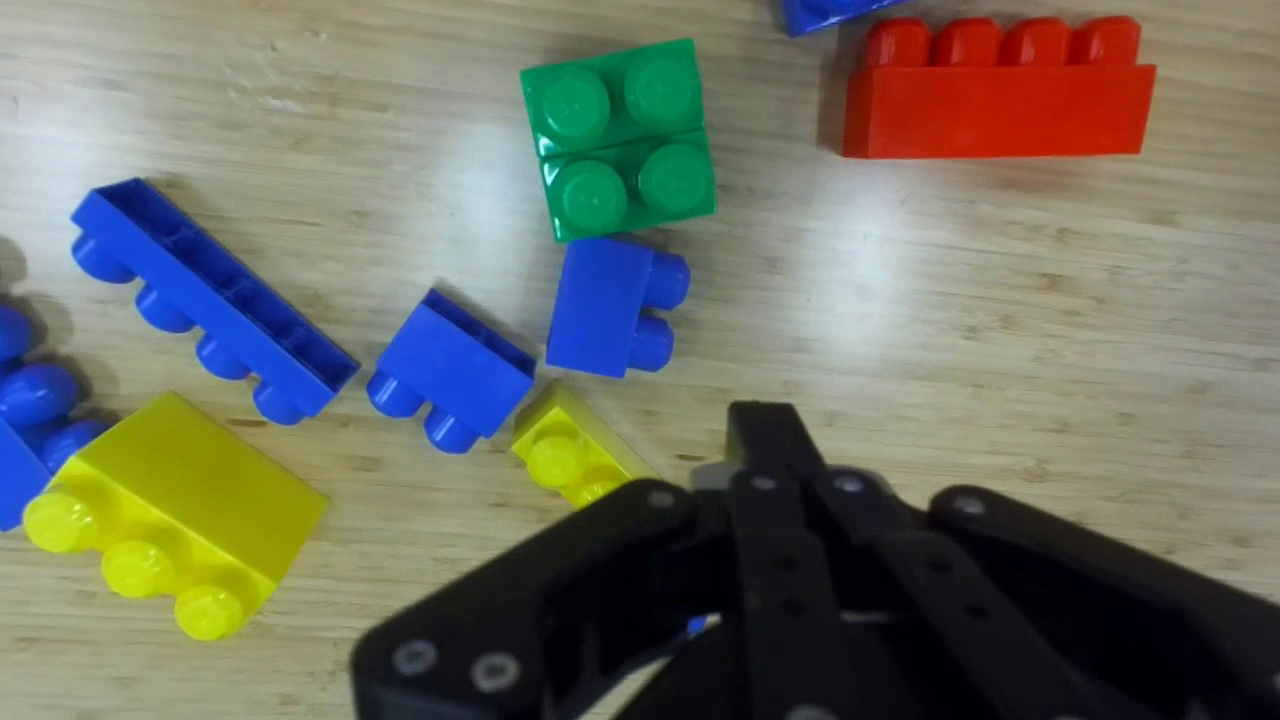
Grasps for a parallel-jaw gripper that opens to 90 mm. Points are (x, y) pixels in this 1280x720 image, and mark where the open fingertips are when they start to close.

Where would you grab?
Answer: [[509, 163], [727, 122]]

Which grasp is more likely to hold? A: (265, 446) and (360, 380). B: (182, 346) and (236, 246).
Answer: B

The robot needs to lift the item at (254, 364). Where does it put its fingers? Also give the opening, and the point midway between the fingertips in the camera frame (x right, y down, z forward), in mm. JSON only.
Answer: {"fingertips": [[182, 349], [265, 263]], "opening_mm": 59, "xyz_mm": [-192, -26, 339]}

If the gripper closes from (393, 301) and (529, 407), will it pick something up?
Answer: No

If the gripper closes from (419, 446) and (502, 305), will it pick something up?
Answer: Yes

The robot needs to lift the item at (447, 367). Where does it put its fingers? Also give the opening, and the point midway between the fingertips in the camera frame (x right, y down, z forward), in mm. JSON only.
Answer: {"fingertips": [[397, 434], [500, 304]], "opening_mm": 86, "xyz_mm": [-94, 3, 360]}

